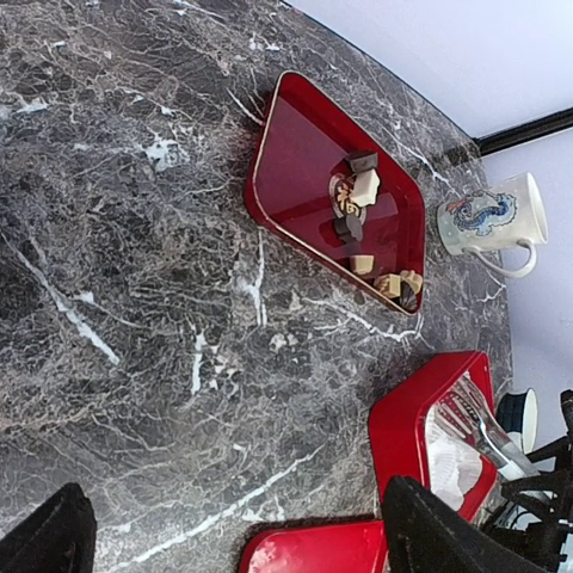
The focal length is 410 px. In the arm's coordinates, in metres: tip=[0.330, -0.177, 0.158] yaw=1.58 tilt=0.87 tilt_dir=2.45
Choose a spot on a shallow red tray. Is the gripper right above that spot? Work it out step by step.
Shallow red tray: at (308, 136)
Going straight down, the gripper lands at: (78, 431)
Offset right in the picture ≈ 0.189 m
Offset up in the picture ≈ 0.244 m
Picture right, in the arm's axes = (cos(yaw), sin(yaw)) = (cos(1.58), sin(1.58)) = (-0.009, 1.000)
Picture up, in the arm's axes = (-sin(yaw), cos(yaw)) = (-1.000, -0.009)
Move = offset right × picture right + offset up × picture up = 0.189 × (-0.009, 1.000) + 0.244 × (-1.000, -0.009) = (-0.246, 0.187) m
Goal = tip + move = (0.330, -0.177) + (-0.246, 0.187) = (0.084, 0.010) m
Distance to move = √((-0.246)² + 0.187²) = 0.309 m
Lined up (within 0.02 m)? 0.309 ≥ 0.02, so no
